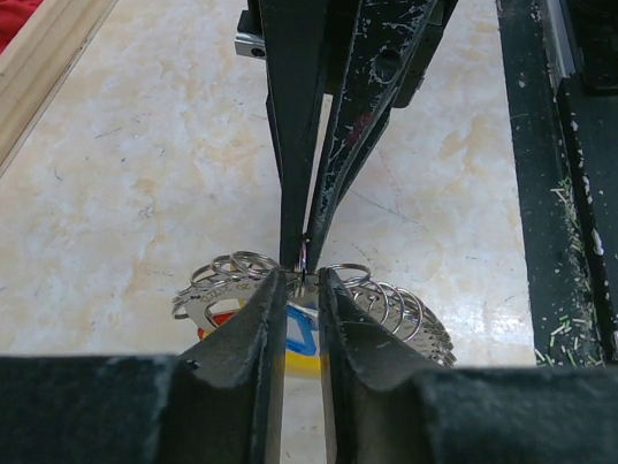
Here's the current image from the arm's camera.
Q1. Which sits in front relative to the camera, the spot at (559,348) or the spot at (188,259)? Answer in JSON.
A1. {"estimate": "spot at (559,348)"}

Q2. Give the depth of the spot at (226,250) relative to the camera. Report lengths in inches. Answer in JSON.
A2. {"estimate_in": 12.3}

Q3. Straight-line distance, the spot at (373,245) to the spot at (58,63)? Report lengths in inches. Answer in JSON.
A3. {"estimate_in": 14.0}

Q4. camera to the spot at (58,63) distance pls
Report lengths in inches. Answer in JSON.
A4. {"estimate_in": 16.7}

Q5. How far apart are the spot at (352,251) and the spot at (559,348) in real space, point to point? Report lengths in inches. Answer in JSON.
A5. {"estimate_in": 5.3}

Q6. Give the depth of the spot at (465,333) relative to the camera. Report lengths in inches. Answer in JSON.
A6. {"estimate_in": 10.4}

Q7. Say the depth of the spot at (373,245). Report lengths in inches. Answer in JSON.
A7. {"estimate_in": 11.8}

